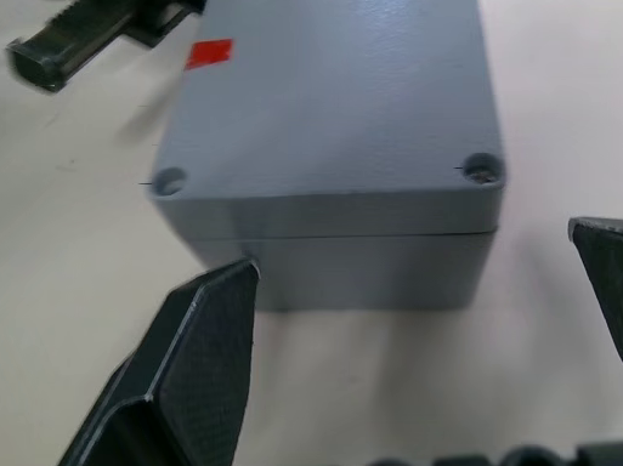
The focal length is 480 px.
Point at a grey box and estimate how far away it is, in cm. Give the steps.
Position in the image: (332, 154)
Opposite edges: (164, 138), (498, 135)
Apparent size = √((498 - 164)² + (138 - 135)²) = 334 px
Actual size ≈ 6.7 cm
Distance = focal length × actual size / apparent size = 480 × 6.7 / 334 = 9.6 cm
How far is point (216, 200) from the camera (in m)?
0.09
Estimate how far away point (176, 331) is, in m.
0.07
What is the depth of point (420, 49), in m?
0.11
